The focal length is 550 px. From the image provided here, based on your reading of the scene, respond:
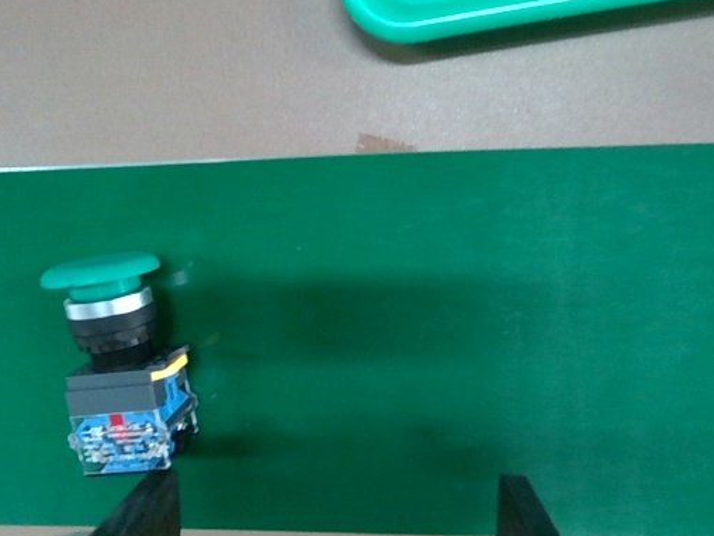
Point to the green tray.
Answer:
(488,13)

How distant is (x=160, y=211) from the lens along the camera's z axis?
206mm

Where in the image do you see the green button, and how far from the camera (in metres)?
(115, 370), 0.181 metres

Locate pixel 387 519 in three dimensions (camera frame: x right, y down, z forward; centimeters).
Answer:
(1.2, 9.9, 20.9)

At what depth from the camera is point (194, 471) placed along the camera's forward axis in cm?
21.6

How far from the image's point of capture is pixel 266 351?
20.7 cm

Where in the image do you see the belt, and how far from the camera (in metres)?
(560, 343), 0.195 metres

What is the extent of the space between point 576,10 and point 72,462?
0.280m

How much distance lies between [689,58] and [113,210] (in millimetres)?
256

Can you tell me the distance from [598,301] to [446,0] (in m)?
0.152

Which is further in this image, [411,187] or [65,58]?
[65,58]

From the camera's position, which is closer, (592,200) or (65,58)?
(592,200)

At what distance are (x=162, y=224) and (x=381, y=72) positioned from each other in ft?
0.412

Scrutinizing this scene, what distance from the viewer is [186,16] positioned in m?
0.268

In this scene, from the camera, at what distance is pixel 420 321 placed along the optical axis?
0.655ft

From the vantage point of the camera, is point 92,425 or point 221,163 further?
point 221,163

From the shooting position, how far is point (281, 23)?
0.862ft

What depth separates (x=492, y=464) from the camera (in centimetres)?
20.2

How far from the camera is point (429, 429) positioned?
8.02 inches

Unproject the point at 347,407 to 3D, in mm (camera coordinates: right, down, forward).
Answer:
(-3, 53, 207)
